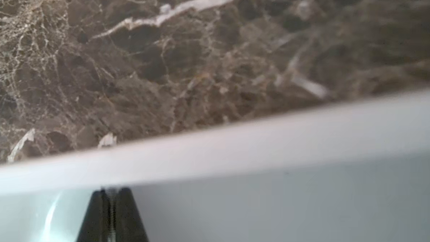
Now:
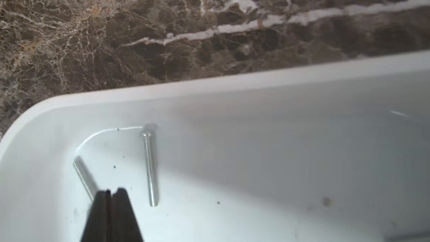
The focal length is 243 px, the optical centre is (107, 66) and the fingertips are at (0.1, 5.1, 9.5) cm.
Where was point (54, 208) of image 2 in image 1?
out of view
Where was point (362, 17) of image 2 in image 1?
out of view
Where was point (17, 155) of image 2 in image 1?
out of view
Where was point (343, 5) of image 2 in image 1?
out of view
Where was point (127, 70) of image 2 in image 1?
[107, 75]
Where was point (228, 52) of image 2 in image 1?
[270, 20]
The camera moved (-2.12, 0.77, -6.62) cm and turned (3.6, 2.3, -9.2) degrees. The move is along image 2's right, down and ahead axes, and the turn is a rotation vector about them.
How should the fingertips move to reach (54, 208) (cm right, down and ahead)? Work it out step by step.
Same point in image 1: out of view, so can't triangulate
Estimated depth ≈ 17.1 cm
Right of the camera ≈ -3.7 cm
Down from the camera ≈ 9.3 cm
From the fingertips = (right, down, depth) − fingertips = (-3.7, 9.3, 17.1) − (0.1, 5.1, 9.5) = (-3.8, 4.2, 7.6) cm
Between the fingers? no
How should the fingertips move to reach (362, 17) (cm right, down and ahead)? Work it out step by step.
Same point in image 1: out of view, so can't triangulate
Estimated depth ≈ 13.9 cm
Right of the camera ≈ 14.7 cm
Down from the camera ≈ -2.6 cm
From the fingertips = (right, down, depth) − fingertips = (14.7, -2.6, 13.9) − (0.1, 5.1, 9.5) = (14.6, -7.7, 4.4) cm
Between the fingers? no
